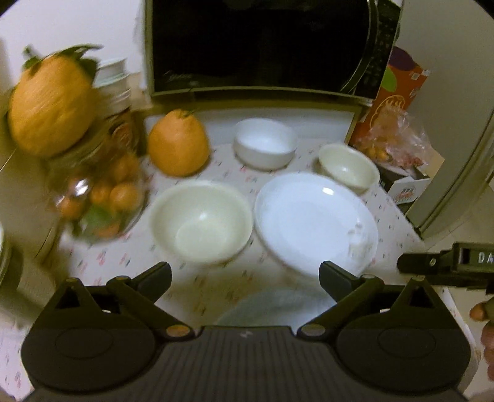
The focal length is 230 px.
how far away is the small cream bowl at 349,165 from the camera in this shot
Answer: The small cream bowl at 349,165 sits about 16.0 inches away.
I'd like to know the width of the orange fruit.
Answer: Around 3.7 inches, I'd say.
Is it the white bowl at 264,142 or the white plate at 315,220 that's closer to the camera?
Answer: The closer one is the white plate.
